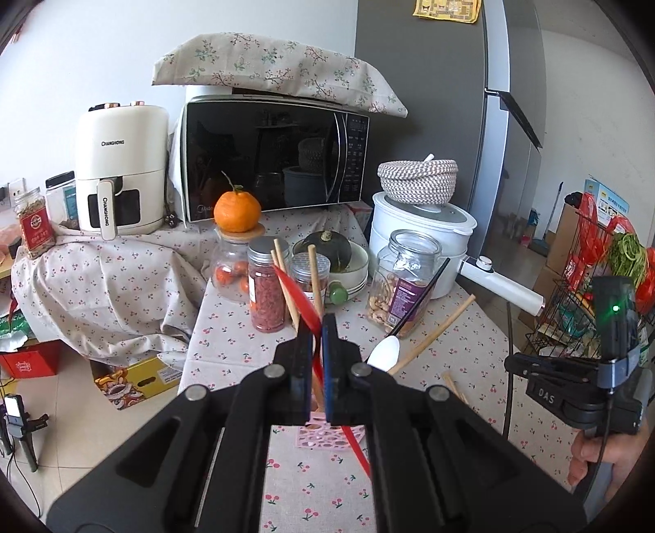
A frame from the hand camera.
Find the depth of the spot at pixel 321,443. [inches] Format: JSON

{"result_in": 8.6}

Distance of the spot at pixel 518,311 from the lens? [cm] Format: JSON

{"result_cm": 94.6}

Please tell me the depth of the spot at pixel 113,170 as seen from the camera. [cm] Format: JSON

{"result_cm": 35.9}

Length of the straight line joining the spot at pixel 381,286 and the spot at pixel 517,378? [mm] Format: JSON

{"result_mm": 315}

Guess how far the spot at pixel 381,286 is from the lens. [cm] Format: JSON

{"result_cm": 40.4}

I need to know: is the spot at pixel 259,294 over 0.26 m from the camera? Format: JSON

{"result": true}

